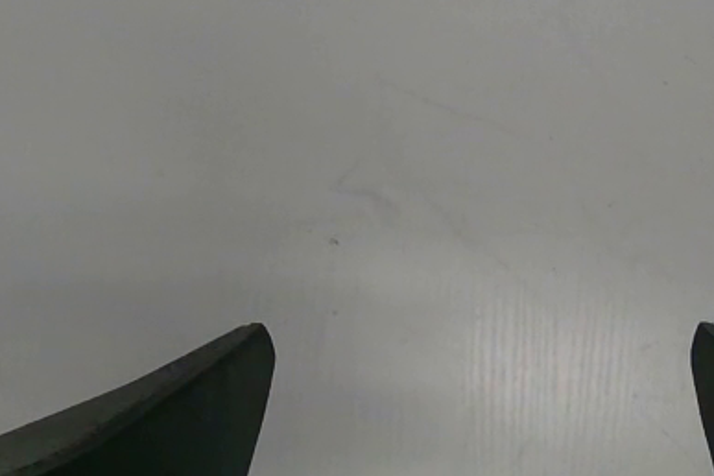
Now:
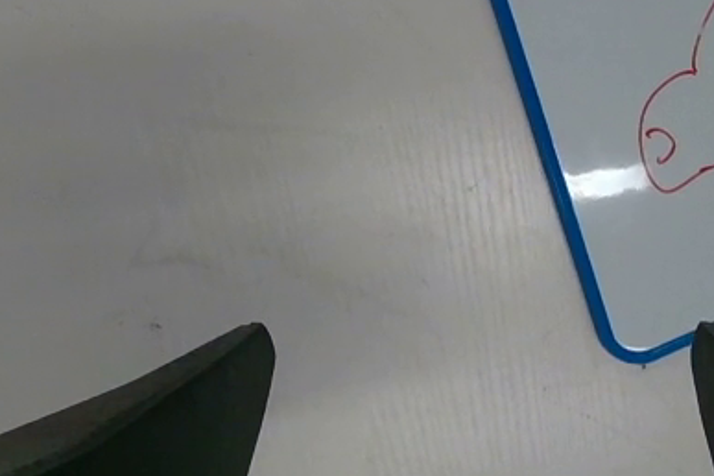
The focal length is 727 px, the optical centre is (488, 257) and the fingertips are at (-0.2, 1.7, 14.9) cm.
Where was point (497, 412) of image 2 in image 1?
[589, 404]
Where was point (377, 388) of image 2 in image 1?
[493, 347]
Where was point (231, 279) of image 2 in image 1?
[404, 220]
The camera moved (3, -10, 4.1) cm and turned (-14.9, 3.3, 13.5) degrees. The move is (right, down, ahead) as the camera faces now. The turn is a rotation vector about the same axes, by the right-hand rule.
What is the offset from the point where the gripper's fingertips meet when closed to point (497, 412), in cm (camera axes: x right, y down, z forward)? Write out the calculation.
Match in image 1: (589, 404)
Lens distortion: small
With the camera's turn undone = (589, 404) rotated by (14.9, -3.3, -13.5) degrees = (554, 192)
Disparity in y = 192 − 412 = -220 px
Pixels from centre = 192 − 257 = -65 px
Depth = (focal length × move down − pixels from centre × move ahead) / disparity = (727 × (-10) − (-65) × 4.1) / (-220) = (-7270 − (-266.5)) / (-220) = -7003.5 / (-220) = 31.8 cm
Right of the camera = (x − centre x) × depth / focal length = (497 − 488) × 31.8 / 727 = 0.4 cm
Down from the camera = (y − centre y) × depth / focal length = (412 − 257) × 31.8 / 727 = 6.8 cm
From the fingertips = (right, down, depth) − fingertips = (0.4, 6.8, 31.8) − (-0.2, 1.7, 14.9) = (0.6, 5.1, 16.9) cm
Between the fingers? no
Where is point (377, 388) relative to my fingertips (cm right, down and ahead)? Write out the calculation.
Match in image 1: (493, 347)
Lens distortion: small
With the camera's turn undone = (493, 347) rotated by (14.9, -3.3, -13.5) degrees = (450, 160)
Disparity in y = 160 − 388 = -228 px
Pixels from centre = 160 − 257 = -97 px
Depth = (focal length × move down − pixels from centre × move ahead) / disparity = (727 × (-10) − (-97) × 4.1) / (-228) = (-7270 − (-397.7)) / (-228) = -6872.3 / (-228) = 30.1 cm
Right of the camera = (x − centre x) × depth / focal length = (377 − 488) × 30.1 / 727 = -4.6 cm
Down from the camera = (y − centre y) × depth / focal length = (388 − 257) × 30.1 / 727 = 5.4 cm
From the fingertips = (right, down, depth) − fingertips = (-4.6, 5.4, 30.1) − (-0.2, 1.7, 14.9) = (-4.4, 3.7, 15.2) cm
Between the fingers? no
